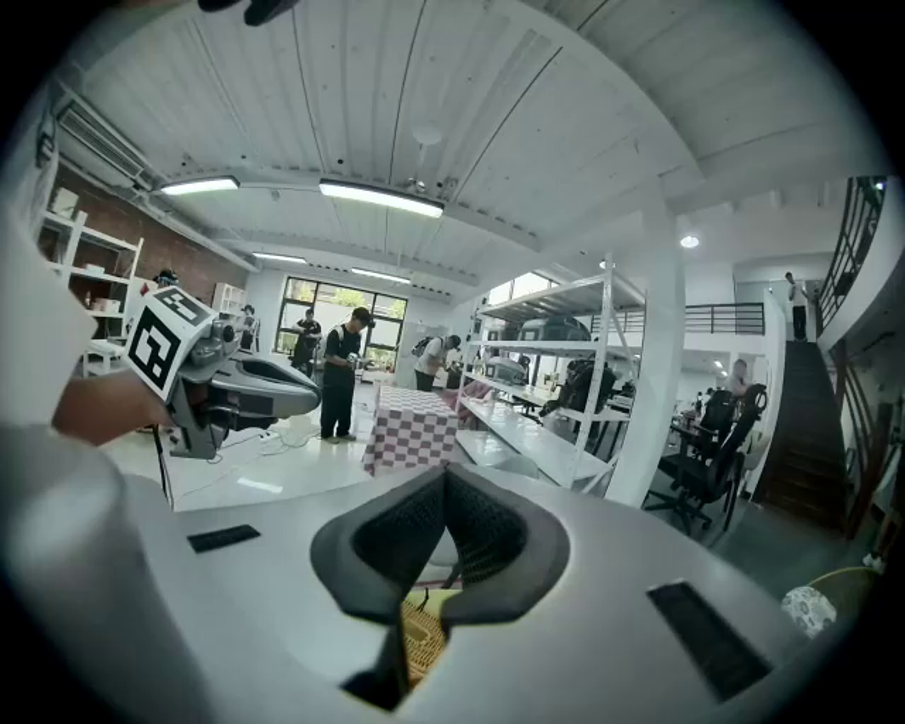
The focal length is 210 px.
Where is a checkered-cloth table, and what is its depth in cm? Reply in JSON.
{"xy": [412, 423], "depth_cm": 152.6}
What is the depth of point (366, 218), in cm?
255.8
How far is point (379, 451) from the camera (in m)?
1.46
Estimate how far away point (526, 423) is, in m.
2.24
